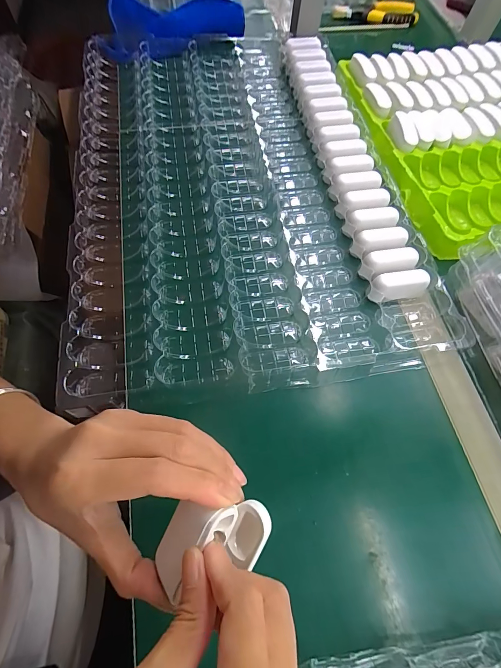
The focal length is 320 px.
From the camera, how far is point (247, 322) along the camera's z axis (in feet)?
1.098

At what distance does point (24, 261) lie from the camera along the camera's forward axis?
32.93 inches

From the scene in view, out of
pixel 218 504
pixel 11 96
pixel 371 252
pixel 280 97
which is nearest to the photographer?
pixel 218 504

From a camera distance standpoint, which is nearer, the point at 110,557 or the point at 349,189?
the point at 110,557

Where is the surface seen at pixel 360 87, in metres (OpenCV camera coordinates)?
(0.167, -0.371, 0.481)

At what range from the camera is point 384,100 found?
46.0 centimetres

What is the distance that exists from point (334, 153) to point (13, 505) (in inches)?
20.70

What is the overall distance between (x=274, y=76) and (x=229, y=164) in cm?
21.1

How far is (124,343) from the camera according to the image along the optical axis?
314 millimetres

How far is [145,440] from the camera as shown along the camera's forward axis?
0.174m

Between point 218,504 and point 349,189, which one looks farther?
point 349,189

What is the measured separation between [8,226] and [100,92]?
446mm

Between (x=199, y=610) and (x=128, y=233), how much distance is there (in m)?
0.347

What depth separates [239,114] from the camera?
0.472 meters

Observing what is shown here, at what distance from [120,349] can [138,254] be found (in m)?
0.113

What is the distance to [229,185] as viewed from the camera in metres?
0.415

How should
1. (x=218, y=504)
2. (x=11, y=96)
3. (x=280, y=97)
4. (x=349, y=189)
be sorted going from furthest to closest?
1. (x=11, y=96)
2. (x=280, y=97)
3. (x=349, y=189)
4. (x=218, y=504)

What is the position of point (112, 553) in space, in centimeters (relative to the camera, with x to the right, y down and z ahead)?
(-7.7, 12.3, 17.8)

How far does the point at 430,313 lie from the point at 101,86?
1.810 feet

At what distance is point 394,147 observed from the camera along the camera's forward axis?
1.392ft

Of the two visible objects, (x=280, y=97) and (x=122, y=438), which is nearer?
(x=122, y=438)

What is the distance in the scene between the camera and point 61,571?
1.021ft

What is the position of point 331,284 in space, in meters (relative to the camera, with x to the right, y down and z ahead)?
(0.092, -0.056, 0.360)
